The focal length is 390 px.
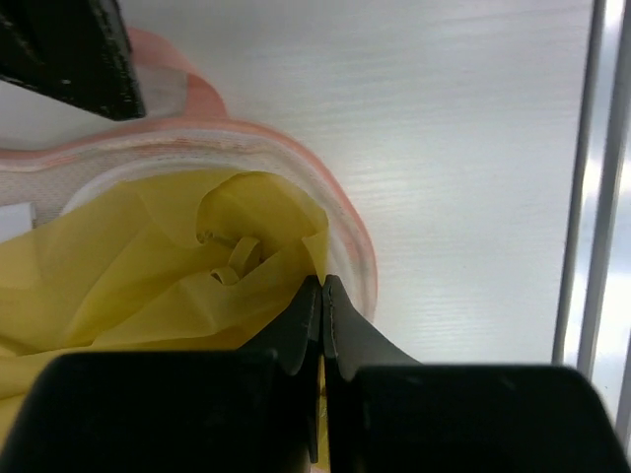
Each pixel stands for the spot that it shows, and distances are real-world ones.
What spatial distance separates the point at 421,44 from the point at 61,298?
0.652ft

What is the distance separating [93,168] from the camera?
0.166 m

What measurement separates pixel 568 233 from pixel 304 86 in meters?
0.158

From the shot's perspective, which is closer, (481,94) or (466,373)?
(466,373)

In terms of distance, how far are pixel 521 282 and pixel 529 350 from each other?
44 millimetres

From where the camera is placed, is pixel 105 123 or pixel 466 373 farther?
pixel 105 123

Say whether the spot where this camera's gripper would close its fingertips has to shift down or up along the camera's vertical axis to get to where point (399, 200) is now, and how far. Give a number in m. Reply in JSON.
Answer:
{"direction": "up", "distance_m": 0.038}

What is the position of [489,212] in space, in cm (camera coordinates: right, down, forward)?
(8.7, -1.3, 19.9)

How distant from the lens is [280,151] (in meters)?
0.158

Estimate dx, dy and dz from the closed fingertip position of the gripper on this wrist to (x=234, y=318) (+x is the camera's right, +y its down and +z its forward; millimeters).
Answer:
(-35, 13, 4)

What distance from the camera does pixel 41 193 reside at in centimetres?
16.8

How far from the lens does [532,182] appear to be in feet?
0.642

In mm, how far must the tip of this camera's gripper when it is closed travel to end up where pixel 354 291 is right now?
32

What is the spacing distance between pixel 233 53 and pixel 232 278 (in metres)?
0.101

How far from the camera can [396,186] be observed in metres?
0.193

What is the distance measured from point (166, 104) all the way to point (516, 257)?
0.192 meters

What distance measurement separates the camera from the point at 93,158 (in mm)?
165

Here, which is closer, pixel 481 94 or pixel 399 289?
pixel 481 94

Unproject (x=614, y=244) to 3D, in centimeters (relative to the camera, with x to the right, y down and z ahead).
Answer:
(15.9, 0.4, 20.5)

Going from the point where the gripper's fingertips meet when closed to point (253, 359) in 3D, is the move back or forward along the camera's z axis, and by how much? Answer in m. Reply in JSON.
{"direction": "back", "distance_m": 0.113}

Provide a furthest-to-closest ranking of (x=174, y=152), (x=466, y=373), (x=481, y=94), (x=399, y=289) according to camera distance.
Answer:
(x=399, y=289)
(x=481, y=94)
(x=174, y=152)
(x=466, y=373)

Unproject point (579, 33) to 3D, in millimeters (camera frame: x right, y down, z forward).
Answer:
(121, -95, 178)

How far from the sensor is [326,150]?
0.612 ft

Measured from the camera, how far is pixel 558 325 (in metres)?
0.218

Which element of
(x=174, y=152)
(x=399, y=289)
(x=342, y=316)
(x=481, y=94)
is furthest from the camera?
(x=399, y=289)

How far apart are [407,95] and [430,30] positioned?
1.17 inches

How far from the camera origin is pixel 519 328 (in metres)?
0.217
